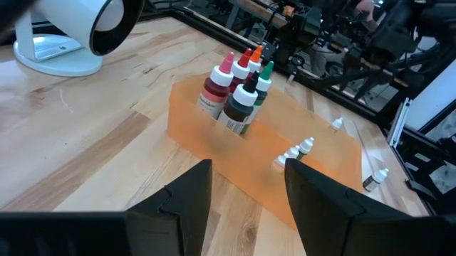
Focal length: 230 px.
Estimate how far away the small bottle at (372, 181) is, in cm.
39.9
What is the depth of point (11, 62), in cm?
30.5
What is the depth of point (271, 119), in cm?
44.4
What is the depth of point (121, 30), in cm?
33.9
